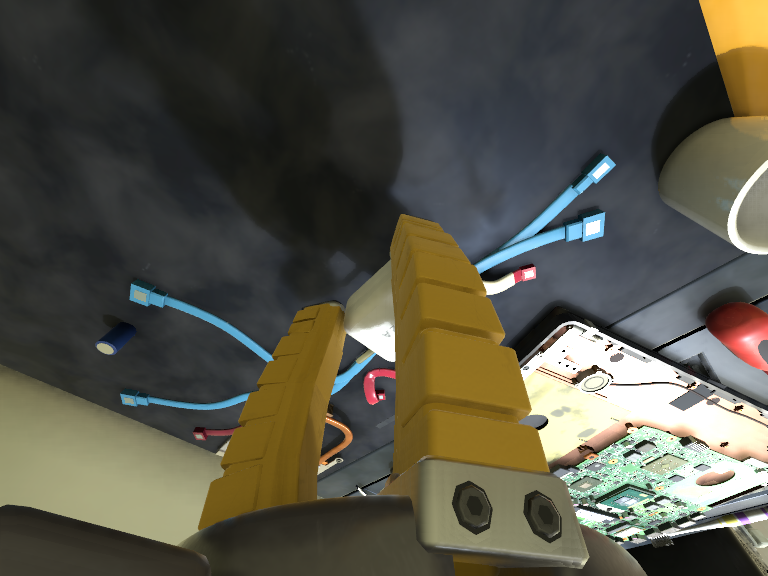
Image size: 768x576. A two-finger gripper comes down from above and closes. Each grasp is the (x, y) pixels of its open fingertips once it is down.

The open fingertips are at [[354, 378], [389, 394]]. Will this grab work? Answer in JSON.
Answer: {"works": false, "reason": "slips"}

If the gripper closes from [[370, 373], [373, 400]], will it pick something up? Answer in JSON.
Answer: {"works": false, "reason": "slips"}

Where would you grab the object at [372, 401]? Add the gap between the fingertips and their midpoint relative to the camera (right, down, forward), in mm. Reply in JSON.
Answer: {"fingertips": [[354, 392], [391, 381]], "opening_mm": 34, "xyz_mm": [-10, 81, 245]}

